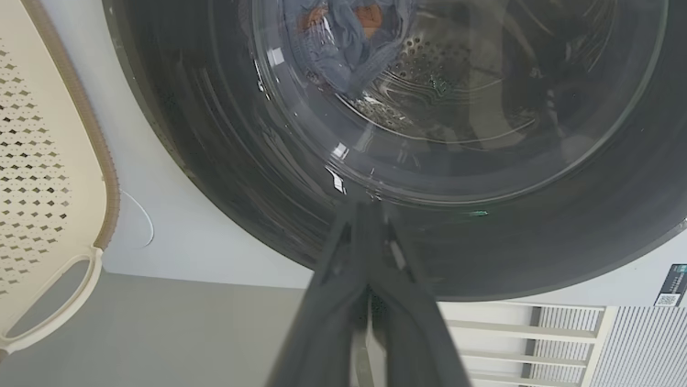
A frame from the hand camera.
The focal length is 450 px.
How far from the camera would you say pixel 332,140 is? 15.6 in
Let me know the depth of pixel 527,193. 14.1 in
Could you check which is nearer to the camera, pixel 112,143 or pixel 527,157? pixel 527,157
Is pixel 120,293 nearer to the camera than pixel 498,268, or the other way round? pixel 498,268
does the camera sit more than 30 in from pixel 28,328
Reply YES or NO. NO
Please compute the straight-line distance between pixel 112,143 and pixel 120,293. 10.4 in
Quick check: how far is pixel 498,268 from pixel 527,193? 2.7 in
